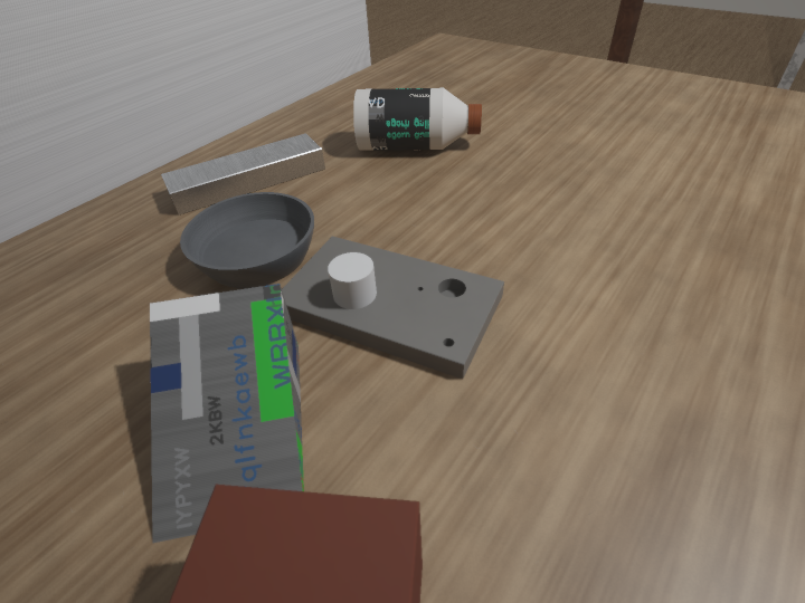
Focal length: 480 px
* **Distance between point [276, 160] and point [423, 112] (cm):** 15 cm
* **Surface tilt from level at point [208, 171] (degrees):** 0°
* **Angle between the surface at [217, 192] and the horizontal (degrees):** 90°
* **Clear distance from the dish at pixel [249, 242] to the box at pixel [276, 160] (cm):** 5 cm
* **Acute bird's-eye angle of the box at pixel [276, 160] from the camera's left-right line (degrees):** 30°
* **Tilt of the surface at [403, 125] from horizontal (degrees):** 77°
